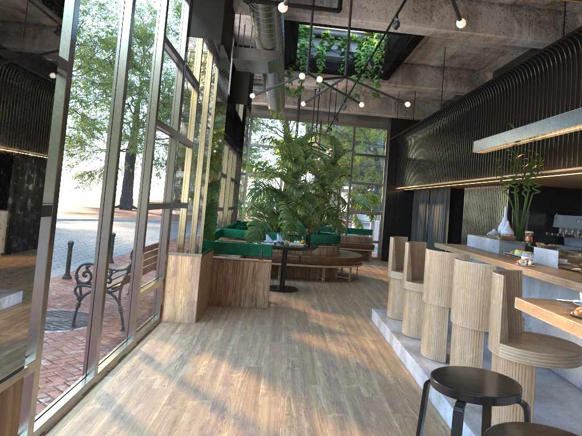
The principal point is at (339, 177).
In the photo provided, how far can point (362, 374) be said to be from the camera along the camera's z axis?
4.41 metres

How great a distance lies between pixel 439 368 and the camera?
2476 mm

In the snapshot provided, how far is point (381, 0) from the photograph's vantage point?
688cm

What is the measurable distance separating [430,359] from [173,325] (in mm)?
2856

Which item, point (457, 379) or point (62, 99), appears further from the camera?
point (62, 99)

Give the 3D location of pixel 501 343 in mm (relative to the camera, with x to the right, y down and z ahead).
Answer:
(967, 988, 3009)

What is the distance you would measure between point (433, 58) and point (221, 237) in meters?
5.32

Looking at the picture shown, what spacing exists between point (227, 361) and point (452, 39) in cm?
650

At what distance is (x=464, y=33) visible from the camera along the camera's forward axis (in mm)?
7028

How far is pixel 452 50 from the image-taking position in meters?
9.24

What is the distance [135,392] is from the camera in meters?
3.65

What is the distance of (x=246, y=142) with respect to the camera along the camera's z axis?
1042 cm

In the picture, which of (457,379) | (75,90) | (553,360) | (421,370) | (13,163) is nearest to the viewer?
(13,163)

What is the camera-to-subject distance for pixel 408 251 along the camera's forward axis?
211 inches

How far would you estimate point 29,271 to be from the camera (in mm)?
1835

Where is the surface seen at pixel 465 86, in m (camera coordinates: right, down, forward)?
(2.60, -1.87, 10.37)

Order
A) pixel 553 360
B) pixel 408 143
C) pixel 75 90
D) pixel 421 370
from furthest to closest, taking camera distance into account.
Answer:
1. pixel 408 143
2. pixel 421 370
3. pixel 75 90
4. pixel 553 360

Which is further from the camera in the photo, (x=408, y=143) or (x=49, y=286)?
(x=408, y=143)

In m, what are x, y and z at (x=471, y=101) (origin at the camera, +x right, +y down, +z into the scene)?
(2.27, -1.30, 8.65)

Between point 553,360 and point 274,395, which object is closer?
point 553,360

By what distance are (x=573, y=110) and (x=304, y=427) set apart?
11.2ft

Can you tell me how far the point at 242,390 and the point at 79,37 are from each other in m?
2.73

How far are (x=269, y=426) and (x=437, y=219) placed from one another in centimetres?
887
